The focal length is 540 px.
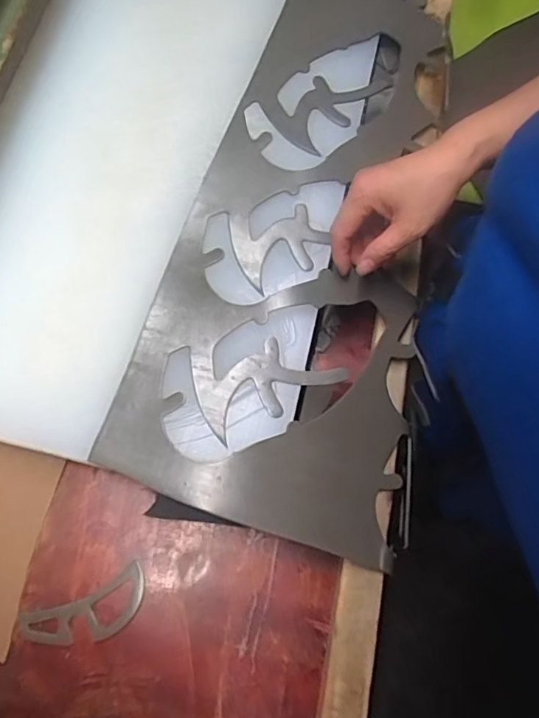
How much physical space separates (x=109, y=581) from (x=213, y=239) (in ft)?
0.99

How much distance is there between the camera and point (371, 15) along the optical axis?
1.912 feet

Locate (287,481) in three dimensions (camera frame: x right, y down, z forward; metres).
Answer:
(0.014, 0.098, 0.439)

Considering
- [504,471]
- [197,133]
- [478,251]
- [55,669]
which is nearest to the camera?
[504,471]

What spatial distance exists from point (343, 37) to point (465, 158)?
25.8cm

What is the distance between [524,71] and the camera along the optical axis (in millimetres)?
933

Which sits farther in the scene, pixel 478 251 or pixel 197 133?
pixel 197 133

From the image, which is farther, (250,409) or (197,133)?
(197,133)

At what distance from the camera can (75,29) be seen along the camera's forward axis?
20.50 inches

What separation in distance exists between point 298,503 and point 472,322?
0.21 metres

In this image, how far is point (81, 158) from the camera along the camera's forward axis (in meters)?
0.49

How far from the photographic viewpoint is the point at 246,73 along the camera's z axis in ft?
1.80

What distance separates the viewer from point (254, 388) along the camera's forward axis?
0.45m

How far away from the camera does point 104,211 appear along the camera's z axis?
1.617ft

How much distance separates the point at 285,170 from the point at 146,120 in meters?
0.15

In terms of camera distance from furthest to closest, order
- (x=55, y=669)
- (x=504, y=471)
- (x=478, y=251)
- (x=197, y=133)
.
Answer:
(x=197, y=133)
(x=55, y=669)
(x=478, y=251)
(x=504, y=471)

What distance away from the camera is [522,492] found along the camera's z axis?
0.25 meters

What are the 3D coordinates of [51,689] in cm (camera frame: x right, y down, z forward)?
(-16.6, 25.1, 42.0)

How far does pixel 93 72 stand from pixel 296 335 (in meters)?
0.33

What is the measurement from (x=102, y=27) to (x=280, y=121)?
8.16 inches

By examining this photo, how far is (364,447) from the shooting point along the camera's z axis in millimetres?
464

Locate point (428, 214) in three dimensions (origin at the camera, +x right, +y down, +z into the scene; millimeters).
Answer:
(121, -111, 412)

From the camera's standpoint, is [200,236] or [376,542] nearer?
[376,542]
